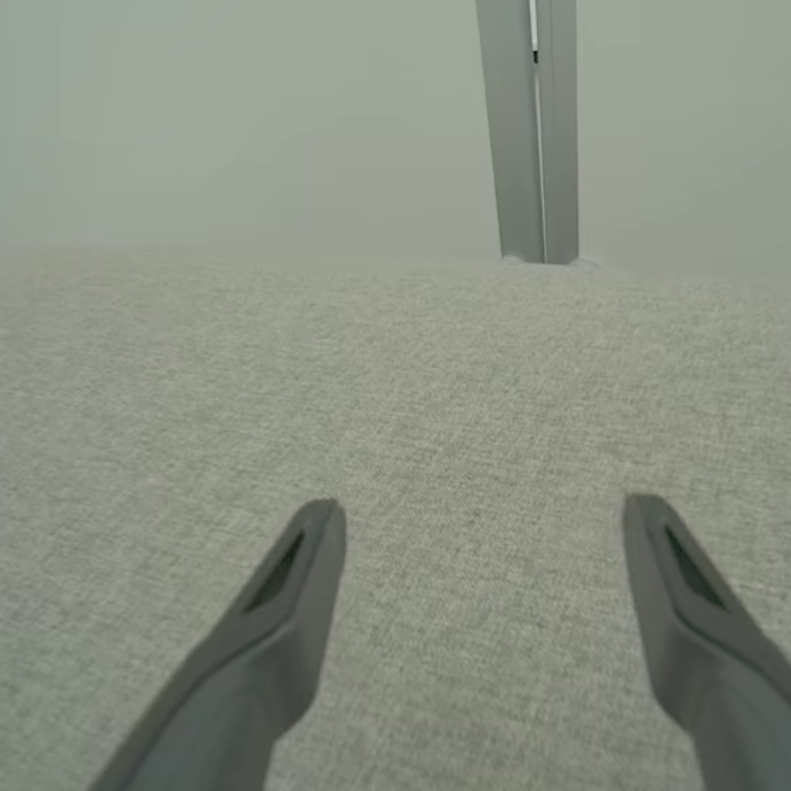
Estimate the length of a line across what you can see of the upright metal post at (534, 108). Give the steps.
Physical span ≈ 7.0 cm
Edges: (488, 109), (577, 108)
Span in the image = √((577 − 488)² + (109 − 108)²) = 89 px
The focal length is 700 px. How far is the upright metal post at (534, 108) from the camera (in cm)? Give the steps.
Distance = focal length × physical span / span in the image = 700 × 7.0 / 89 = 55.1 cm
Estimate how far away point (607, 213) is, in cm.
56.7
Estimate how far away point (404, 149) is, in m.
0.601
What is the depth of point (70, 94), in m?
0.706
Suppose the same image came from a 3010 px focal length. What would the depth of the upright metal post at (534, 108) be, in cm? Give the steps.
Distance = focal length × physical span / span in the image = 3010 × 7.0 / 89 = 236.7 cm
